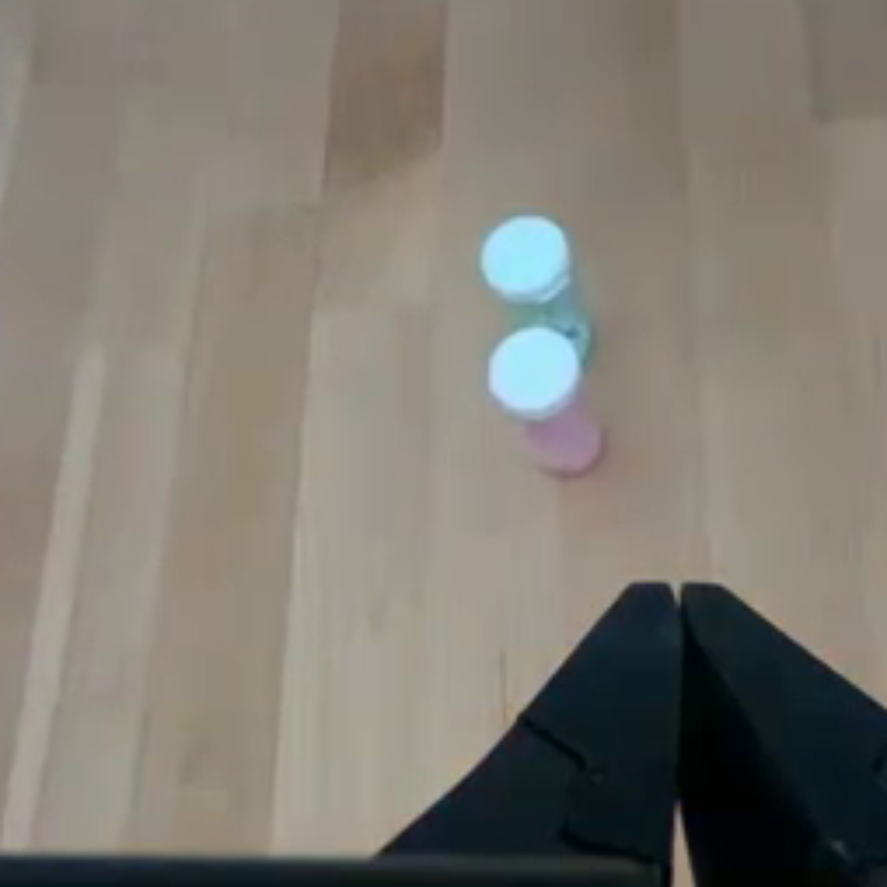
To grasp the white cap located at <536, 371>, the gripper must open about 1 in.
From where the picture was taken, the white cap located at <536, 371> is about 13 in away.
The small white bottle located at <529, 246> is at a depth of 13 in.
